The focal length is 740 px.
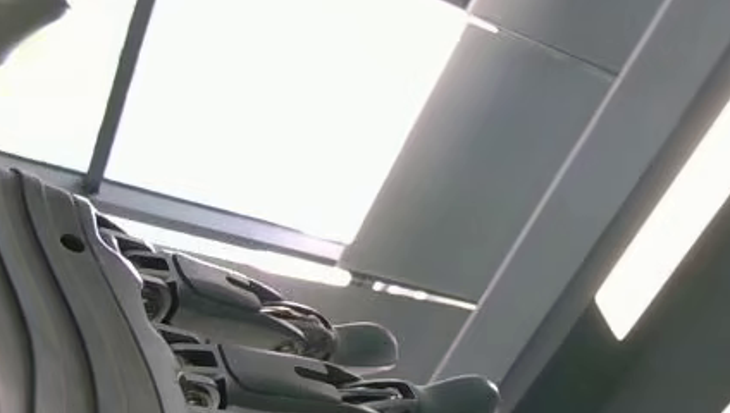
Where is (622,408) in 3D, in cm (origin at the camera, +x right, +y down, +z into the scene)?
(85.4, 67.2, 235.5)

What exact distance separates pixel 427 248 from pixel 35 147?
47.26 inches

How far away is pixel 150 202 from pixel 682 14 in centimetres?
172.2

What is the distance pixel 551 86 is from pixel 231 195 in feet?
3.481

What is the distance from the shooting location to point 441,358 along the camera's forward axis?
8.770 feet

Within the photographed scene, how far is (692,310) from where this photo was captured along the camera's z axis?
2.156 metres

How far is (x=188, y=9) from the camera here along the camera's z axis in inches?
85.08

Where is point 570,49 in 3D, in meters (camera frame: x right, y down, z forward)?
(0.618, -0.473, 2.163)

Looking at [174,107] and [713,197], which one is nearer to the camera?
[713,197]

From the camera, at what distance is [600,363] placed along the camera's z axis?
245.5 cm

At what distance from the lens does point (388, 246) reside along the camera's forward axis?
2.428m

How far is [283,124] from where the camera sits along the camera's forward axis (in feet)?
7.685

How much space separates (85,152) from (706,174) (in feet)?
5.698

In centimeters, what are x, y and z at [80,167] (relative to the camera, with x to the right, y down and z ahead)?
(-82.9, -11.4, 233.5)

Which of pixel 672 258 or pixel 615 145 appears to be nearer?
pixel 672 258

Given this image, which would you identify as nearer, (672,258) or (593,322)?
(672,258)

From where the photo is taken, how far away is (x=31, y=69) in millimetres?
2189

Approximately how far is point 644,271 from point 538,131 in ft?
2.397

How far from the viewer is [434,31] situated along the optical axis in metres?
2.238

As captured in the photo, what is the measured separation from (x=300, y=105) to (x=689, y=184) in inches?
47.52

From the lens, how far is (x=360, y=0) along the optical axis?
2185mm
